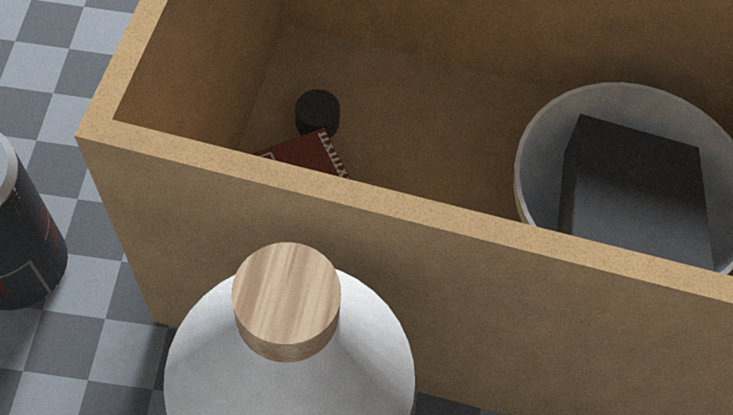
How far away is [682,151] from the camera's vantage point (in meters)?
0.58

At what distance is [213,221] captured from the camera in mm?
407

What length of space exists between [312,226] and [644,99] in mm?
307

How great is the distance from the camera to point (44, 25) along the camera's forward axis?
2.173ft

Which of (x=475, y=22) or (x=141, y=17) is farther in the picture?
(x=475, y=22)

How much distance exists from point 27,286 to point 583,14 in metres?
0.39

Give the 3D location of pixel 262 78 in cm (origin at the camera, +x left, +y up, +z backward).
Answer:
(7.5, 9.3, -64.2)

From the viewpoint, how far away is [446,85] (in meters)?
0.66

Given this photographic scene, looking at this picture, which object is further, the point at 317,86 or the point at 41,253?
the point at 317,86

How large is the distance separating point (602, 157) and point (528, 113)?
4.15 inches

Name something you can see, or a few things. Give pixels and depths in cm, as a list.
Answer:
- cap [317, 112]: 61.4 cm

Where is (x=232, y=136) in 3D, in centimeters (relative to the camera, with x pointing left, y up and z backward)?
(8.9, 4.8, -59.6)

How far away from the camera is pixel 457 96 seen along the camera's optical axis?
0.65m

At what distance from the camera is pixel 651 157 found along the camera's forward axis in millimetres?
565

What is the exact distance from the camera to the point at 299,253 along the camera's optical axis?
0.25m

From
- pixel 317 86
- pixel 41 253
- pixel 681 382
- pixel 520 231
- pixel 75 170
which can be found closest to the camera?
pixel 520 231

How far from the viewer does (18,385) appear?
0.54 metres

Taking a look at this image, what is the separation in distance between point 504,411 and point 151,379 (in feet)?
0.71
